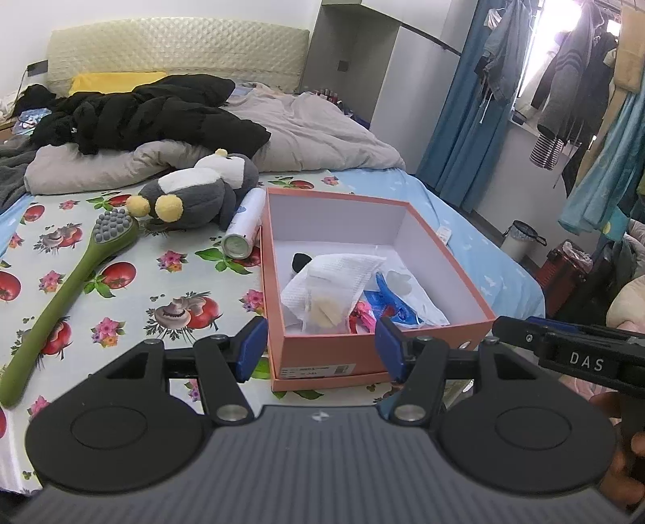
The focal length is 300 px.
depth of the spot at pixel x=388, y=92
I need it in feet. Leave out the unit.
Answer:
6.3
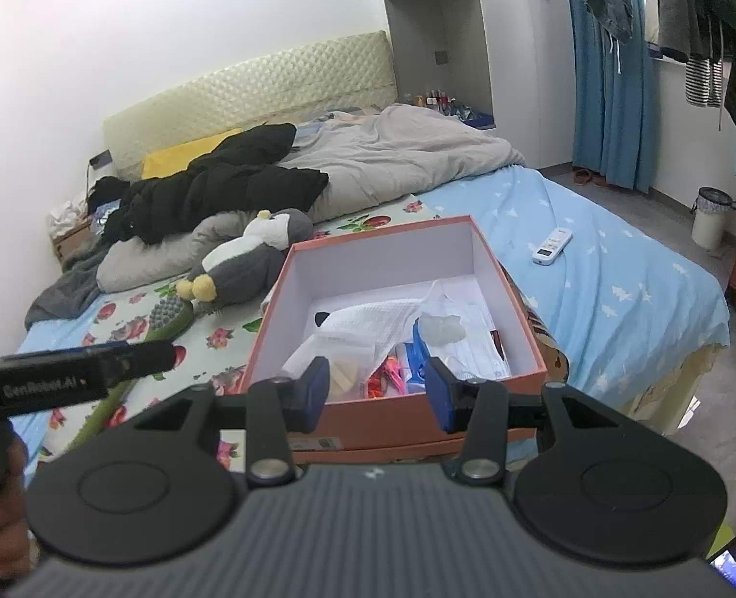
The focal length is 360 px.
depth of the spot at pixel x=180, y=53
I need it in feet. Leave out the unit.
Answer:
5.1
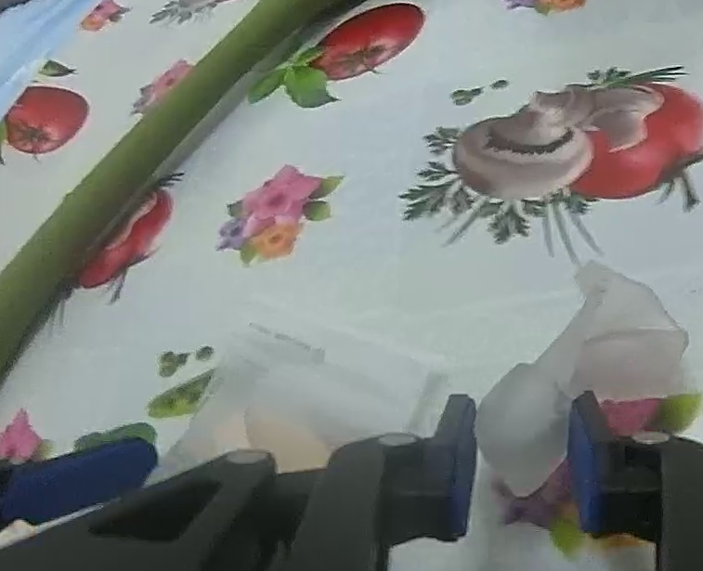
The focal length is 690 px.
depth of the spot at pixel x=685, y=179
I need it in feet. Leave out the unit.
Answer:
0.7
